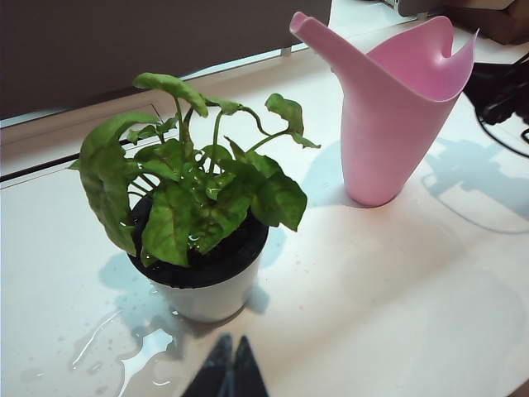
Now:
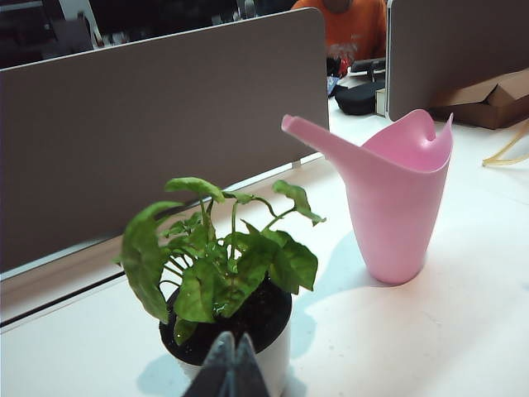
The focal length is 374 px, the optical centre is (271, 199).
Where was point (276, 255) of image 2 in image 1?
[262, 187]
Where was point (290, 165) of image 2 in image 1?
[279, 51]
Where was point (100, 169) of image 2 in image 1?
[55, 27]
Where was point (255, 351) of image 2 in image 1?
[226, 277]
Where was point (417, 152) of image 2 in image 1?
[429, 70]
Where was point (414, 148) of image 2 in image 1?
[426, 64]
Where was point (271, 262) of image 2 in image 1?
[255, 194]
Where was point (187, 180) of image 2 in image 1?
[162, 79]
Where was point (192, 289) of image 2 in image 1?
[164, 220]
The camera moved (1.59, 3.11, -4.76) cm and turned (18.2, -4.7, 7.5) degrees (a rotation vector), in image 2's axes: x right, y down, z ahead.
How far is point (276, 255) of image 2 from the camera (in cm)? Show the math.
Same point in image 1: (262, 187)
Lens distortion: small
Without the rotation = (262, 187) rotated by (-18.2, 4.7, -7.5) degrees = (300, 308)
Shift in y = 308 - 255 = 53 px
Pixels from centre = 308 - 199 = 109 px
Depth = (focal length * move down - pixels from centre * move ahead) / shift = (374 * 3.11 - 109 * (-4.76)) / 53 = (1163.14 - (-518.84)) / 53 = 1681.98 / 53 = 31.7 cm
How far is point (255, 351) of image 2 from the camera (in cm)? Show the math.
Same point in image 1: (226, 277)
Lens distortion: small
Without the rotation = (226, 277) rotated by (-18.2, 4.7, -7.5) degrees = (274, 418)
Shift in y = 418 - 351 = 67 px
Pixels from centre = 418 - 199 = 219 px
Depth = (focal length * move down - pixels from centre * move ahead) / shift = (374 * 3.11 - 219 * (-4.76)) / 67 = (1163.14 - (-1042.44)) / 67 = 2205.58 / 67 = 32.9 cm
